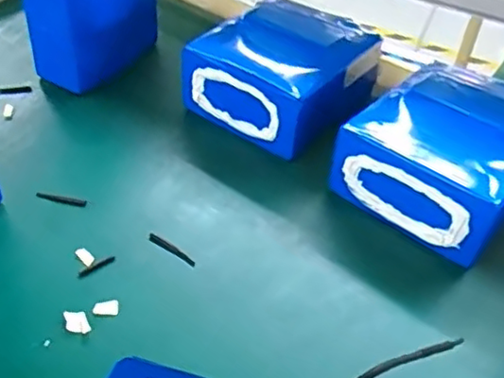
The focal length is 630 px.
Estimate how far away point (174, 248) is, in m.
0.544
